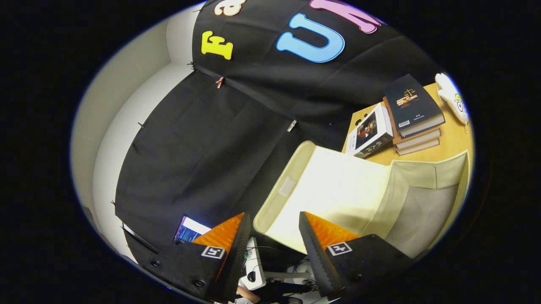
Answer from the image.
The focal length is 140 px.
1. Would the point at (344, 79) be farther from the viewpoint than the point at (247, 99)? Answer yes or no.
no
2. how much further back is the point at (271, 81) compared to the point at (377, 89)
29.2 cm
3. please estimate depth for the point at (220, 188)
80.2 cm
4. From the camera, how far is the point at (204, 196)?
77.3 cm
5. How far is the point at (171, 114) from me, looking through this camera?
76.9 cm
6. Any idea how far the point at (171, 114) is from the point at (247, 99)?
59.4 cm
